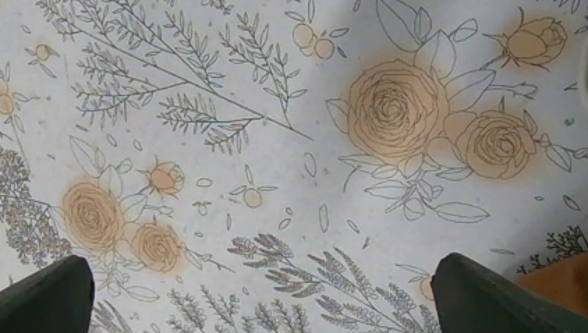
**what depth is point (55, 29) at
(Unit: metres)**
0.295

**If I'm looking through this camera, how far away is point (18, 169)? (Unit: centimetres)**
32.9

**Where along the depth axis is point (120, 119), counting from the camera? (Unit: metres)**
0.294

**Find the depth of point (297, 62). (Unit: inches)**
10.0

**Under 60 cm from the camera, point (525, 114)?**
yes

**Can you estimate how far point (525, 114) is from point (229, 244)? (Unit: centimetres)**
14.4

